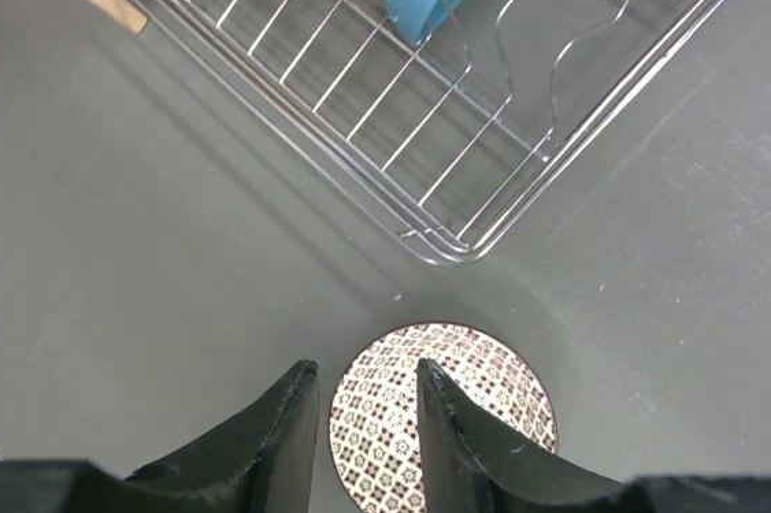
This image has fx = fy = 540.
gripper tip distance to the blue bowl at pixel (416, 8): 20 cm.
